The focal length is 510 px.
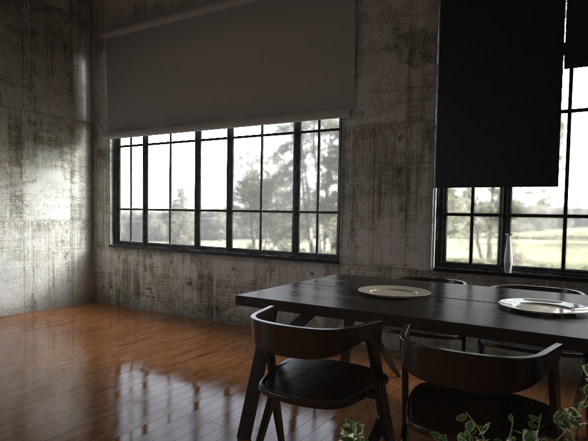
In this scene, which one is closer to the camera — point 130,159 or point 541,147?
point 541,147

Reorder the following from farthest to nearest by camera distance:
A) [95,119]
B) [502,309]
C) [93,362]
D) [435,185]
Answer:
[95,119] → [435,185] → [93,362] → [502,309]

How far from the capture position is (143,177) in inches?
320

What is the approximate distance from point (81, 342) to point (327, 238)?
10.6 feet

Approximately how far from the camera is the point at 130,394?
4.38 metres

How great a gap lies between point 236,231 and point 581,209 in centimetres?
429

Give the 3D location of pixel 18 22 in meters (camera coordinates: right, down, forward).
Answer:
(-4.04, -3.14, 7.46)

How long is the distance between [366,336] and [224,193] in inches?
193

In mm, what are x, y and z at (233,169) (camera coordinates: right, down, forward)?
(-861, -964, 7233)

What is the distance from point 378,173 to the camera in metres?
5.98

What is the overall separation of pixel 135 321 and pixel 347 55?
180 inches

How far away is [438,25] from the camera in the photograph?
559 cm

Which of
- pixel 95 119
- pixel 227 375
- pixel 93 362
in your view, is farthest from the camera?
pixel 95 119

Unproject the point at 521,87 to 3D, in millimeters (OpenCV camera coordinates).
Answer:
(2309, -1515, 5163)

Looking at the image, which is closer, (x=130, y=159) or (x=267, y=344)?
(x=267, y=344)

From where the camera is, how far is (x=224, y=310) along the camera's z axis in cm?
727

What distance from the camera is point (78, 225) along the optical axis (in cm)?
845

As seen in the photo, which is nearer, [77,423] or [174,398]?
[77,423]

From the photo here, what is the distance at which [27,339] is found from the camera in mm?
6169

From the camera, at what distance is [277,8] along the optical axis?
259 inches

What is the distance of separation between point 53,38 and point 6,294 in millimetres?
3999

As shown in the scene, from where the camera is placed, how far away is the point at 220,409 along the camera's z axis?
4.07m

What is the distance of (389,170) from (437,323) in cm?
334
